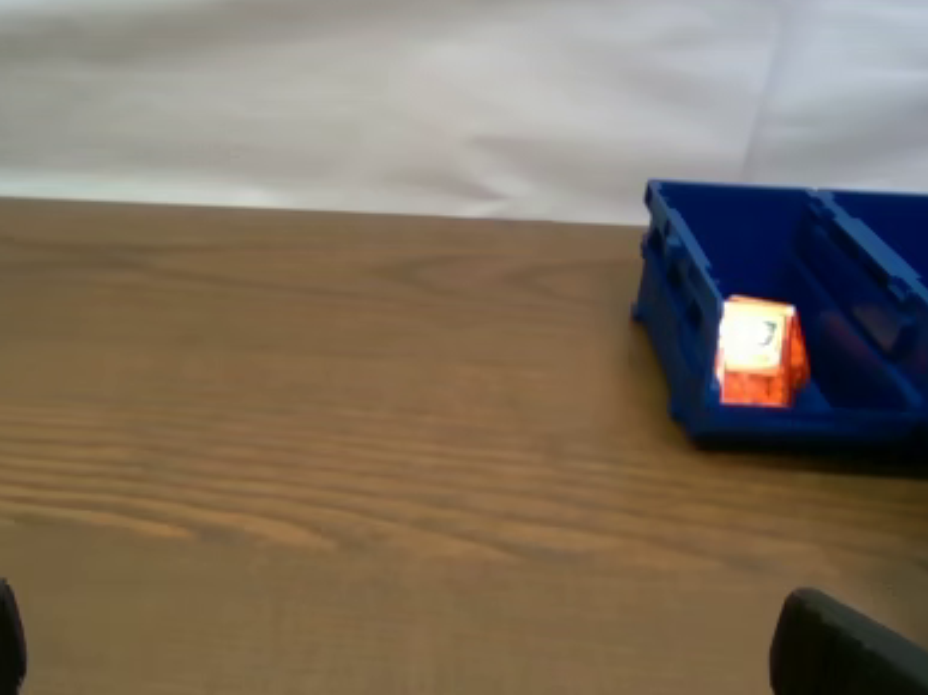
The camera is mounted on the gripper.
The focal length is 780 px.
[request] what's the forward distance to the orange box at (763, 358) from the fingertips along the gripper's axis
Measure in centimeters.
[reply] about 27.1cm
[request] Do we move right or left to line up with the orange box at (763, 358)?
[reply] right
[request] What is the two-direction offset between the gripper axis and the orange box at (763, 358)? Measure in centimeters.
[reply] right: 16.6cm; down: 9.7cm
